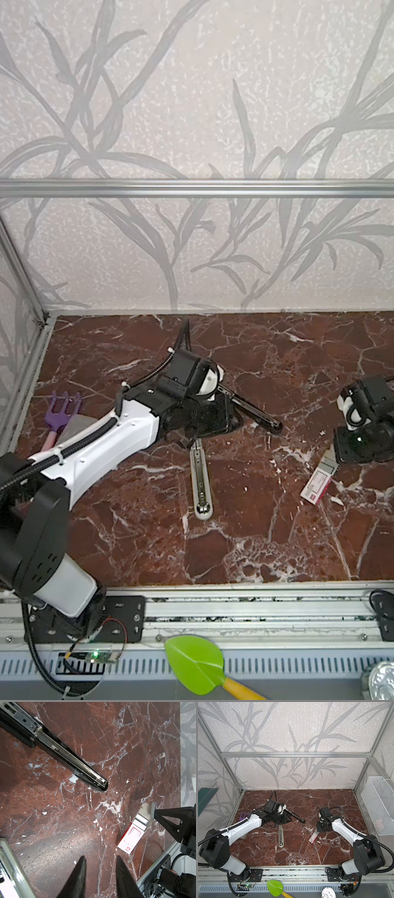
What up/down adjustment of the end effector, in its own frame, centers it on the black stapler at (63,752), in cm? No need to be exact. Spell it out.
Up seven centimetres

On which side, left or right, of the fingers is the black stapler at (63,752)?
Left

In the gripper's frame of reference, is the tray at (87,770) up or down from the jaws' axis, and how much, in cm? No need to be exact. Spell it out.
Up four centimetres

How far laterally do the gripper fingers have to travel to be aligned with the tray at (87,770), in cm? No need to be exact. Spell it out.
Left two centimetres

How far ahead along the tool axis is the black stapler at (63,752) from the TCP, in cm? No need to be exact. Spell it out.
Thirteen centimetres

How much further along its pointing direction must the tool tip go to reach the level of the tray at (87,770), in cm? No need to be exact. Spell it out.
Fourteen centimetres

